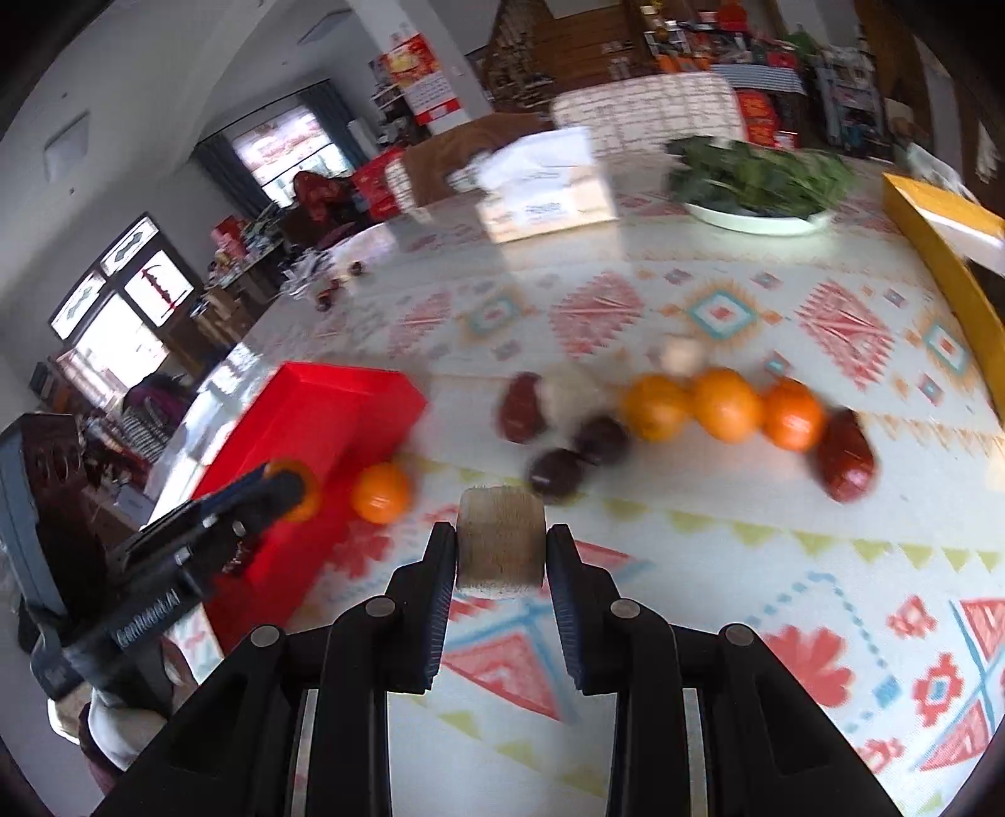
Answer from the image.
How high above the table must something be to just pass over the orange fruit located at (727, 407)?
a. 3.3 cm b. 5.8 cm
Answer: a
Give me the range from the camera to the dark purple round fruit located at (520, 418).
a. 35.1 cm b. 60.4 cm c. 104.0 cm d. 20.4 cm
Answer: d
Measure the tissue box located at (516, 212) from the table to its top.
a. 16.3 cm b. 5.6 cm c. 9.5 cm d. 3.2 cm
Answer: b
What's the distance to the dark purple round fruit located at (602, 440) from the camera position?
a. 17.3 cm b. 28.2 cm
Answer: a
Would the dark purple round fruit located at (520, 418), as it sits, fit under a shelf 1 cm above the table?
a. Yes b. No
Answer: b
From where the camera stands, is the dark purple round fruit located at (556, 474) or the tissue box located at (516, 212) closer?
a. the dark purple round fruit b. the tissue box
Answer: a
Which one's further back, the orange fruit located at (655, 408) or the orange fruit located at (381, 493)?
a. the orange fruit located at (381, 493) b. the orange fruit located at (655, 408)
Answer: a
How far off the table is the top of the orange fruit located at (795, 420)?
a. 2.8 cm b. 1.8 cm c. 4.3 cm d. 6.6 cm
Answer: a
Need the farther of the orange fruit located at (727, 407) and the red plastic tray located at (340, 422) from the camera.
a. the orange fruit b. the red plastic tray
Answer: b
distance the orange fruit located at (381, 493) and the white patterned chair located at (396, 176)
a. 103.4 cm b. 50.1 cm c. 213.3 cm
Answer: a
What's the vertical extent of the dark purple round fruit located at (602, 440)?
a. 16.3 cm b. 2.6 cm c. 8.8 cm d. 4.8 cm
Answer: b
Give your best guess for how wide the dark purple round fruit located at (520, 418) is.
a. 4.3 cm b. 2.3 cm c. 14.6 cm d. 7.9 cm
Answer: b
